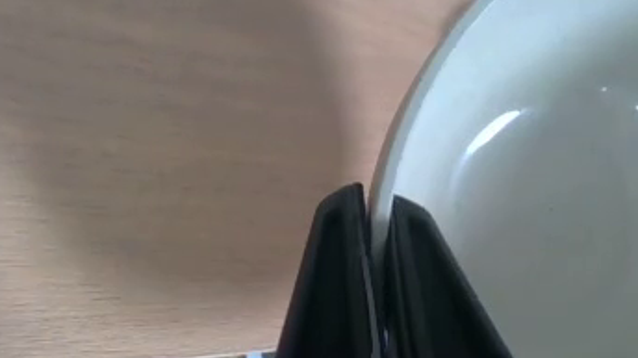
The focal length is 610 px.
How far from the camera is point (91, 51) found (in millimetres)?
160

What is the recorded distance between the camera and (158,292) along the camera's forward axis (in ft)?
0.514

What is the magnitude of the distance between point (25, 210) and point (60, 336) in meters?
0.030

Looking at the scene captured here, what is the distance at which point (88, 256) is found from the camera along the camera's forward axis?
14.6 centimetres

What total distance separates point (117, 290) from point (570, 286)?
11.9 cm

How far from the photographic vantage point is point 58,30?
15.6 centimetres

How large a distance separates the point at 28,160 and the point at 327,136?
0.099 metres

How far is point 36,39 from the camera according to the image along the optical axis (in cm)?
15.1

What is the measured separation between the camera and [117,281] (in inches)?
5.90

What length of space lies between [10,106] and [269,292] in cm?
8.6

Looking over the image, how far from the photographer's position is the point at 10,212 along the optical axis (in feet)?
0.448

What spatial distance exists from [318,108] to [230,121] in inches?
1.46

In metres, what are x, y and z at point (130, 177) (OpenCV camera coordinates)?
(-0.049, 0.000, 0.159)

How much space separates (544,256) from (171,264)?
3.96 inches

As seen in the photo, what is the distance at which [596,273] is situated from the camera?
0.161 m

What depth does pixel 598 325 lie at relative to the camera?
15.8 centimetres

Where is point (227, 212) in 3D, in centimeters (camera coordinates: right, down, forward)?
(-2.7, 1.0, 17.8)

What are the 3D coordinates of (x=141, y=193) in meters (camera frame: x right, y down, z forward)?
(-0.047, 0.004, 0.160)
